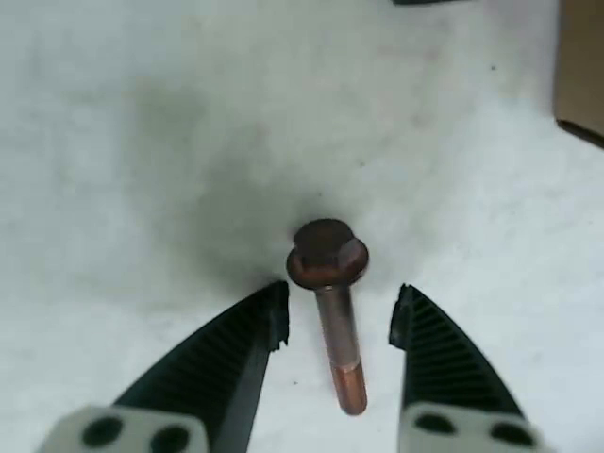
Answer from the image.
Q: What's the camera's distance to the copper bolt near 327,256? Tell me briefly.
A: It's roughly 108 mm from the lens.
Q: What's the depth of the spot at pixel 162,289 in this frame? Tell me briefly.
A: Somewhere near 112 mm.
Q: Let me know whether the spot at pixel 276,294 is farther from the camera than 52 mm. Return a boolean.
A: True
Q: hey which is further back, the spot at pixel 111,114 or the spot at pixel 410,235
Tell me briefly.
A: The spot at pixel 410,235 is farther.
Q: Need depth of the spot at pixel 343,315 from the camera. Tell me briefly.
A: The spot at pixel 343,315 sits about 121 mm away.
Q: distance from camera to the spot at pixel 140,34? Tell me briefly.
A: It's 83 mm away.
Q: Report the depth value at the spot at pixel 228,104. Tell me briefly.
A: Its depth is about 94 mm.
